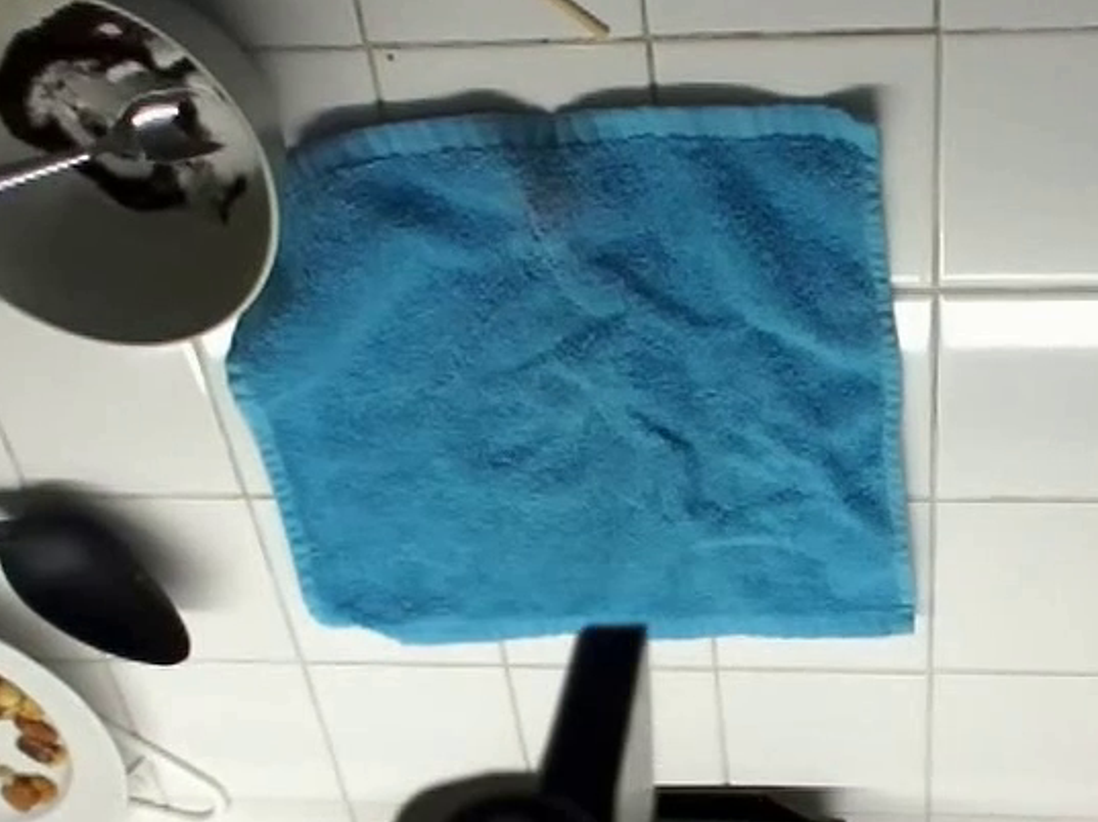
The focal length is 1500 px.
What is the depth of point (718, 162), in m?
0.61
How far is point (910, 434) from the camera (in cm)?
68.8
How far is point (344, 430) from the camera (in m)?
0.70
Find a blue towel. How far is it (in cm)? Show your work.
Position in the image: (565, 362)
Opposite edges: (232, 385), (898, 368)
Apparent size = sqrt((898 - 232)**2 + (385 - 368)**2) = 666 px
Real size ~ 30.1 cm
Depth = focal length * real size / apparent size = 1500 * 30.1 / 666 = 67.8 cm
